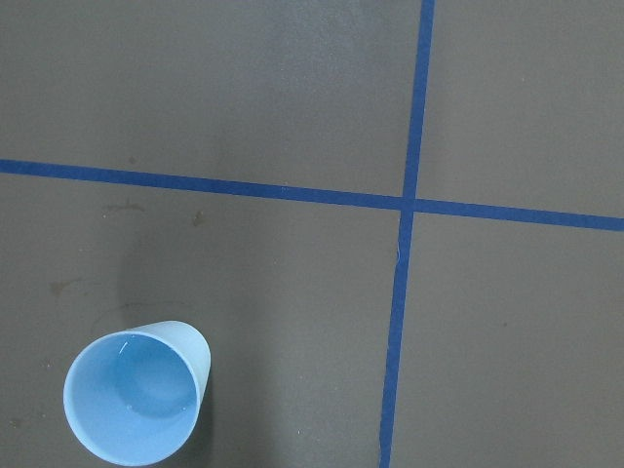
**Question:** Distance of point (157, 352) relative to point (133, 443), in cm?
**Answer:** about 6.9 centimetres

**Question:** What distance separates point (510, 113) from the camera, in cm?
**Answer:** about 33.7 centimetres

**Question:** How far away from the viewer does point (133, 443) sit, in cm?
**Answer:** about 27.1 centimetres

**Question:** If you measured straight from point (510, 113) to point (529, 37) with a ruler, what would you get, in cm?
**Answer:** about 5.9 centimetres

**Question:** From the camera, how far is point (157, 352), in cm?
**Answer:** about 32.7 centimetres

